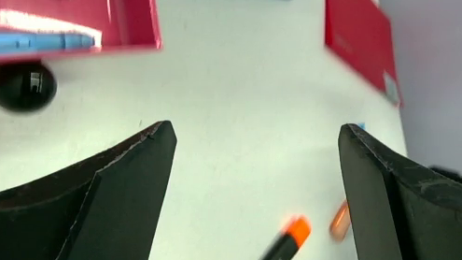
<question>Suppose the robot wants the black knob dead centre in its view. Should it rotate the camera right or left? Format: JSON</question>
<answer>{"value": "left"}</answer>
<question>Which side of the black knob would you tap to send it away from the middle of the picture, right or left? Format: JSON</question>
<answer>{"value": "right"}</answer>
